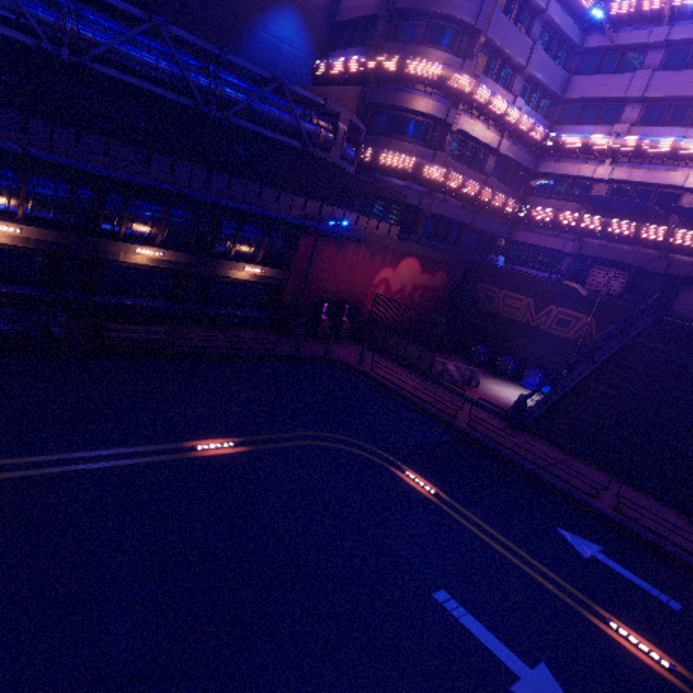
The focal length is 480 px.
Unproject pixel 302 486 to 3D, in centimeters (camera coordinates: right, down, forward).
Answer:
(-109, 339, 1149)

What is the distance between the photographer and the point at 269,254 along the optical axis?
2343 centimetres

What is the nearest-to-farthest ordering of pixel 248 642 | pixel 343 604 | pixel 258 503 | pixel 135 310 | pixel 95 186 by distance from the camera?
pixel 248 642, pixel 343 604, pixel 258 503, pixel 95 186, pixel 135 310

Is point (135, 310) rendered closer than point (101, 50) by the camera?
No

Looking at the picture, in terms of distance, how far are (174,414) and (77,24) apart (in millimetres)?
12100

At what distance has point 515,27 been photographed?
2861 cm

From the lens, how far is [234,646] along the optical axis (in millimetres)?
6789

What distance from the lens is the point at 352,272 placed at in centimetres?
2685

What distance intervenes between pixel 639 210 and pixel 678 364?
35.1ft

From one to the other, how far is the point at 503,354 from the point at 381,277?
9363 mm

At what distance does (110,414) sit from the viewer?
12039mm

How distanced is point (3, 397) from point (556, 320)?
27.1 m

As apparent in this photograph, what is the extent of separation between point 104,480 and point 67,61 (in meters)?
13.9

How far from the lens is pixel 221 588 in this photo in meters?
7.74

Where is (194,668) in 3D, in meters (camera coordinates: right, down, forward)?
(-2.08, 4.37, 6.28)

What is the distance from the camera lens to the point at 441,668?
25.1 feet

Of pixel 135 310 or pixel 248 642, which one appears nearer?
pixel 248 642

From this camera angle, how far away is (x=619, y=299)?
2667cm

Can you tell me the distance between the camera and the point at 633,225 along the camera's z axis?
1182 inches

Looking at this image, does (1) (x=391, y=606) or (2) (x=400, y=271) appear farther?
(2) (x=400, y=271)

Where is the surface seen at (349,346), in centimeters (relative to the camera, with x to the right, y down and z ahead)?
(6, 3, 2591)

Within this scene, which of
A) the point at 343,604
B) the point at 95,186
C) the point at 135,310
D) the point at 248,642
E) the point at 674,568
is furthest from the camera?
the point at 135,310

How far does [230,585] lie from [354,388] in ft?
40.7
